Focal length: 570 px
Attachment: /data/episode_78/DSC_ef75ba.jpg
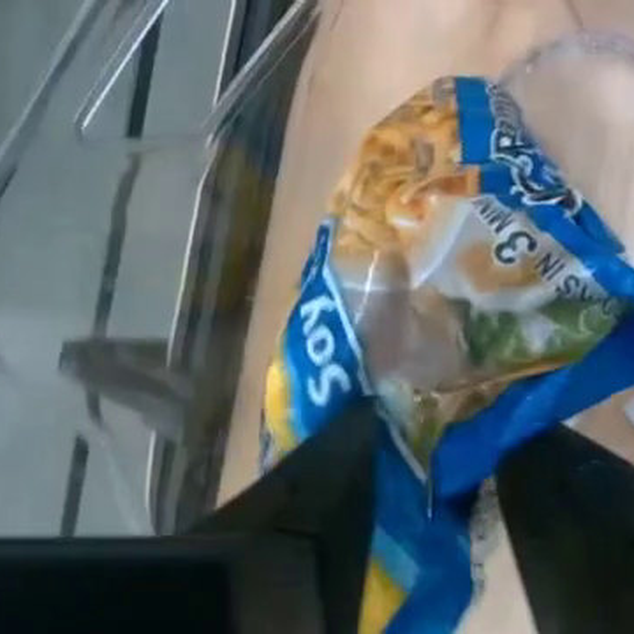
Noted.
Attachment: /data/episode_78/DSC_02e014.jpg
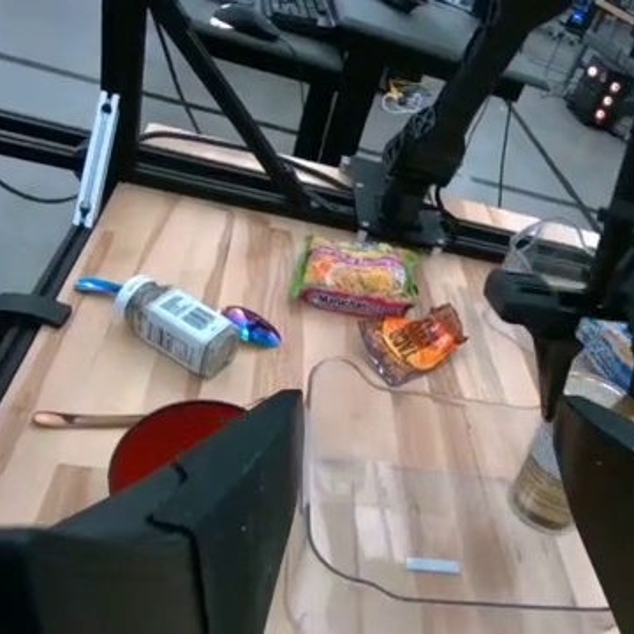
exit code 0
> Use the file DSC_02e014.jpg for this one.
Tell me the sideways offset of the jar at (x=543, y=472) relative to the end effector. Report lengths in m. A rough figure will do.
right: 0.11 m
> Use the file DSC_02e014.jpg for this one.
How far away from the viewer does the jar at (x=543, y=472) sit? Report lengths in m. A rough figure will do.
0.41 m
